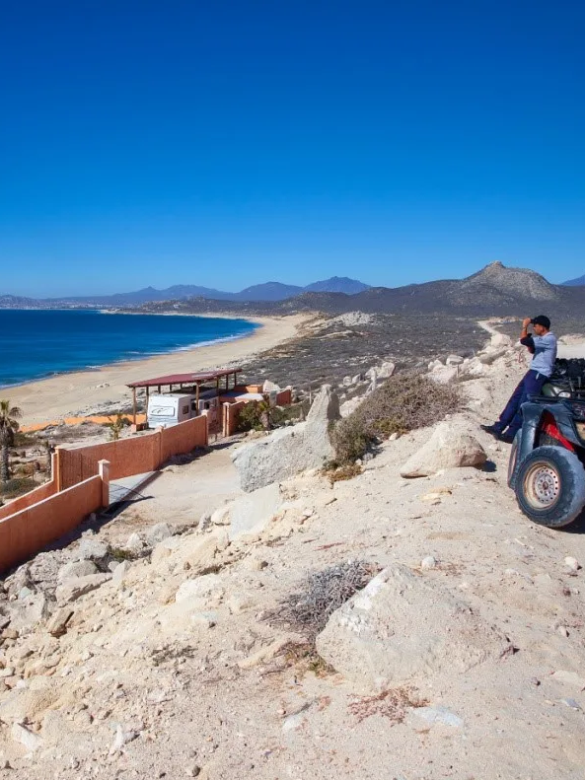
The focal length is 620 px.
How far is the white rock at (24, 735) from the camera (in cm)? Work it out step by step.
Edges: (12, 725), (38, 748)
Physical span ≈ 22.6 cm
Span in the image = √((38 - 12)² + (748 - 725)²) = 35 px
Distance from the camera = focal length · physical span / span in the image = 620 · 22.6 / 35 = 400.3 cm
